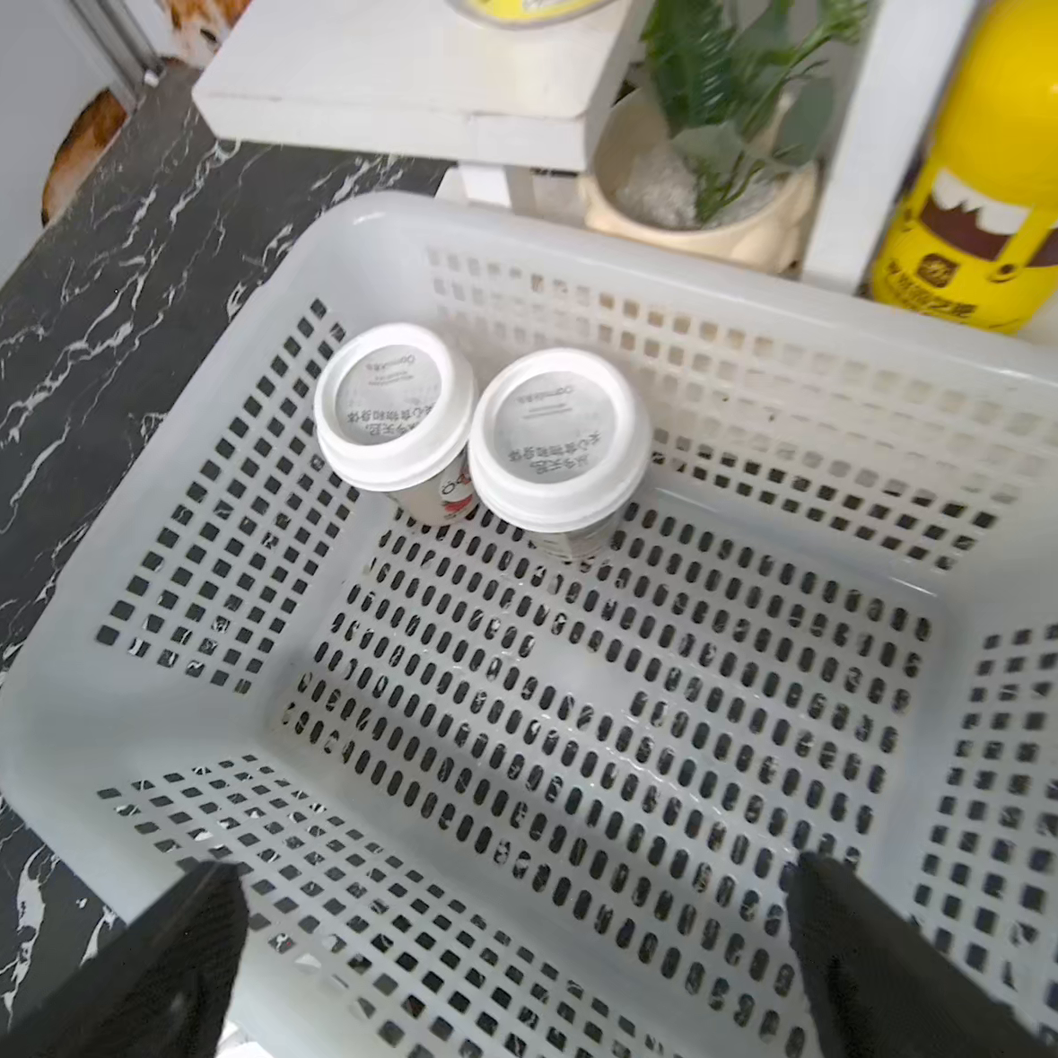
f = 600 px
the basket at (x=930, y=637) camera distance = 25.4 centimeters
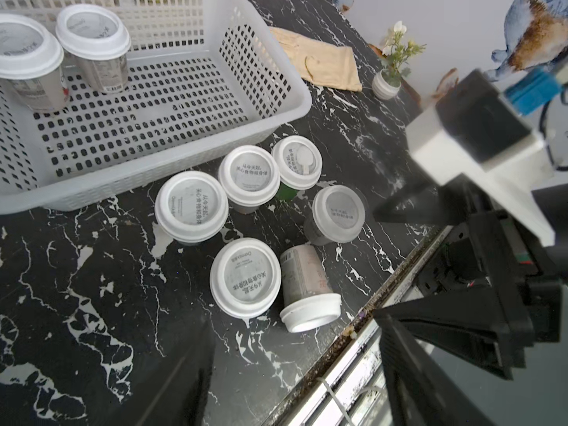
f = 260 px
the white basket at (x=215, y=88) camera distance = 43.2 centimeters
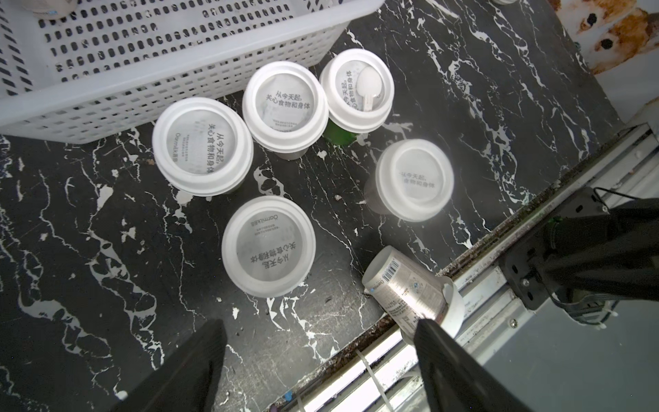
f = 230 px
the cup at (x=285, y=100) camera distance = 19.9 centimeters
